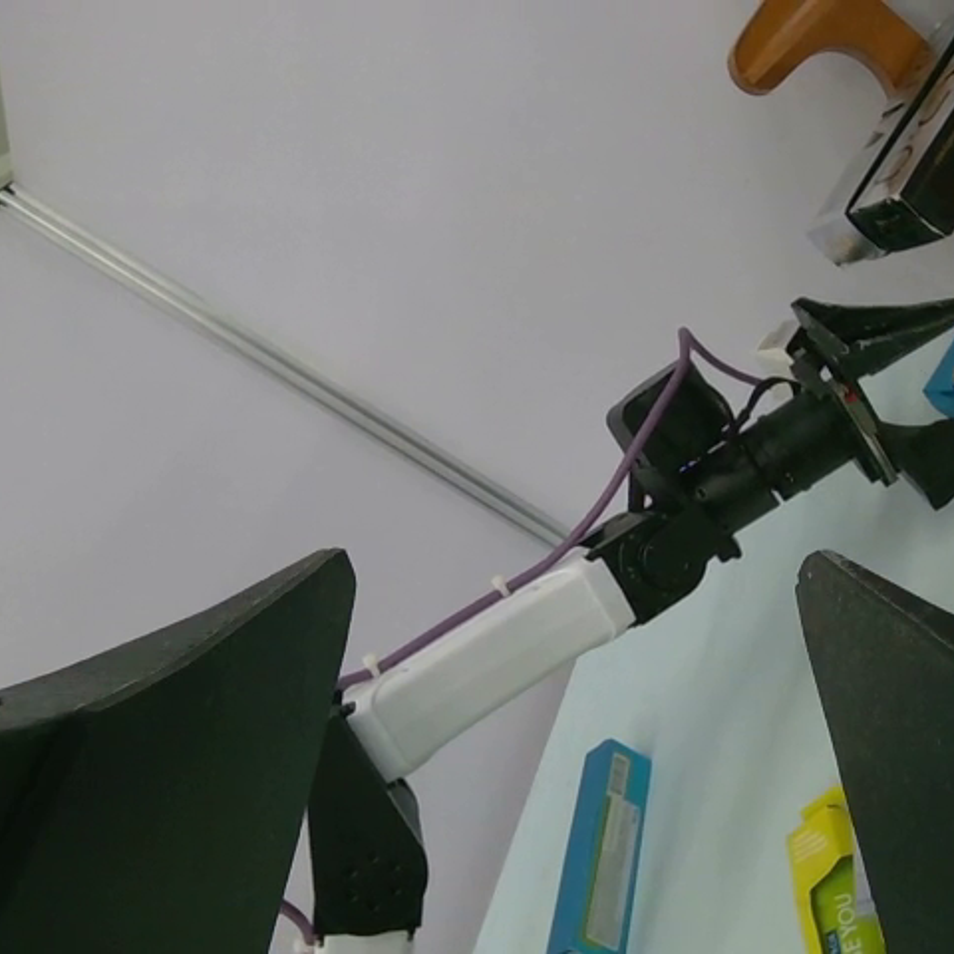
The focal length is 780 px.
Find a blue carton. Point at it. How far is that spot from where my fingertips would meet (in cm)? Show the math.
Where the fingertips would meet: at (573, 569), depth ≈ 14.9 cm
Blue carton: at (603, 849), depth ≈ 63.3 cm
Ahead = object depth − fingertip depth = 63.3 − 14.9 = 48.4 cm
Right of the fingertips ≈ 2.1 cm
Down from the fingertips ≈ 28.4 cm
Distance = √(ahead² + right² + down²) = √(48.4² + 2.1² + 28.4²) = 56.2 cm
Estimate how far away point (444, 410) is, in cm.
103.2
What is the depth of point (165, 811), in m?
0.08
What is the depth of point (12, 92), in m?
0.82
